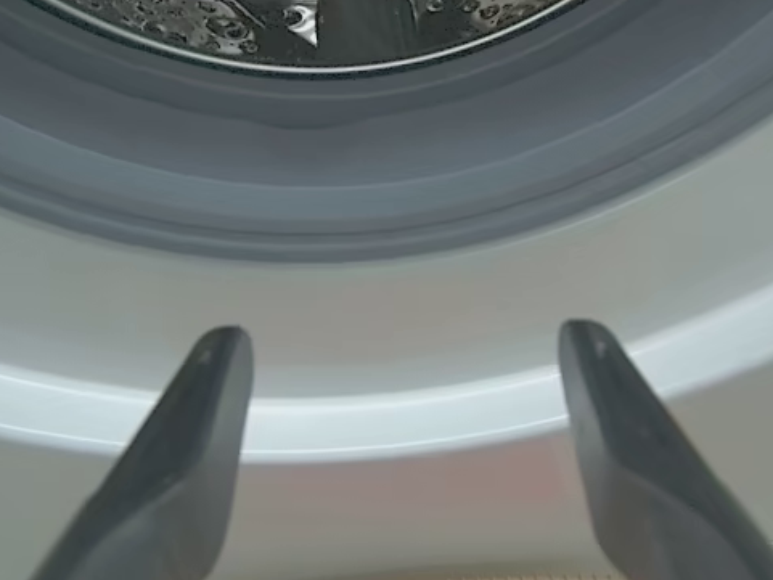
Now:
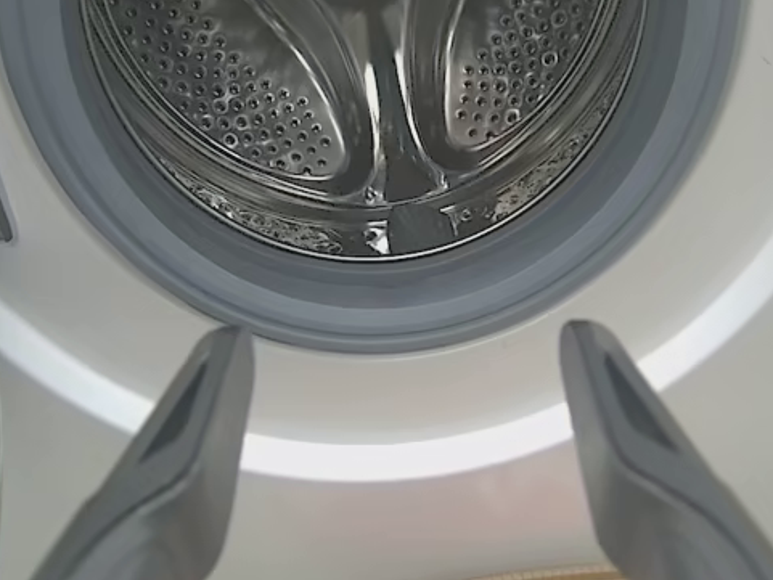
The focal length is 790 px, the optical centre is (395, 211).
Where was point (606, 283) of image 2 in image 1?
[701, 176]
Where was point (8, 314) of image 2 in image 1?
out of view
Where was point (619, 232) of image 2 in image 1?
[765, 89]
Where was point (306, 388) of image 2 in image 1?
[128, 304]
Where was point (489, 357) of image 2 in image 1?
[462, 280]
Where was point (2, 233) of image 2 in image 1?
out of view
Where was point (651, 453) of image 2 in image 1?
on the gripper
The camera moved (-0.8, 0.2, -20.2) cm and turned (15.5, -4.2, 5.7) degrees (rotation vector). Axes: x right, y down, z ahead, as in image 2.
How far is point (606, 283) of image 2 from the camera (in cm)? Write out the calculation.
Same point in image 1: (701, 176)
Lens distortion: small
Corrected for the turn = (701, 176) rotated by (-15.5, 4.2, -5.7) degrees = (783, 360)
Shift in x = 783 - 606 = 177 px
Pixels from centre = 783 - 395 = 388 px
Depth = (focal length * move right - pixels from centre * move ahead) / shift = (790 * (-0.8) - 388 * (-20.2)) / 177 = (-632 - (-7837.6)) / 177 = 7205.6 / 177 = 40.7 cm
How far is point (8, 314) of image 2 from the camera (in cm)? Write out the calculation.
Same point in image 1: out of view, so can't triangulate
Estimated depth: about 38.4 cm
